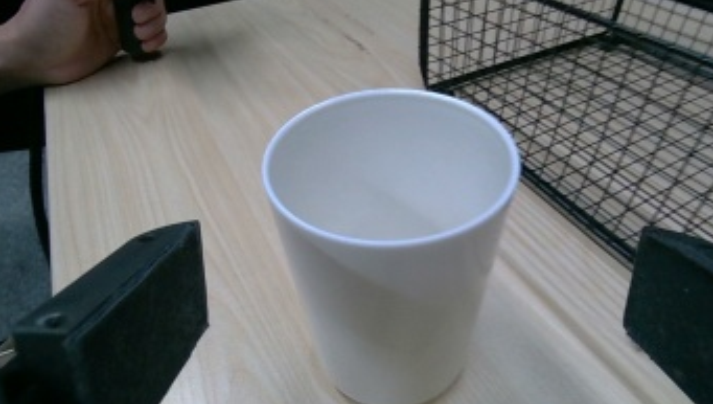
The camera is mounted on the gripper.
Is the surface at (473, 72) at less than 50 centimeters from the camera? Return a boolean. true
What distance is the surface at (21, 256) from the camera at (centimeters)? 121.6 centimeters
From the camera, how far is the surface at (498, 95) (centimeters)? 34.3 centimeters
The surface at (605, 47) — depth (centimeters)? 39.3 centimeters
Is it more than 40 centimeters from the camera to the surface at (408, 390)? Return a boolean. false
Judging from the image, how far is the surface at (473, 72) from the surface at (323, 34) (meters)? 0.164 meters
